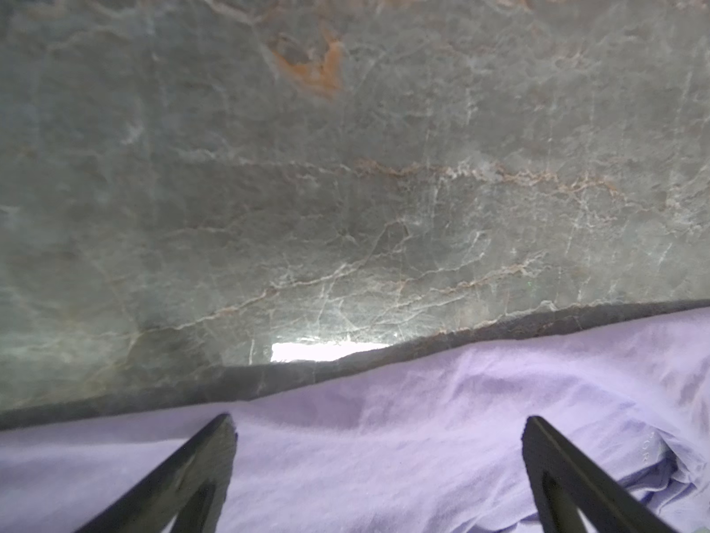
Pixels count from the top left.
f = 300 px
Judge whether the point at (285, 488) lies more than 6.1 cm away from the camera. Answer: yes
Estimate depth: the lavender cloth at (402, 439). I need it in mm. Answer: 135 mm
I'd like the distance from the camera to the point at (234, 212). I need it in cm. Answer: 8.7 cm
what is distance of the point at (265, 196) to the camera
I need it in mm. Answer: 87 mm
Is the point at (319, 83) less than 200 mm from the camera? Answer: yes
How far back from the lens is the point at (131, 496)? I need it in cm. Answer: 7.1 cm
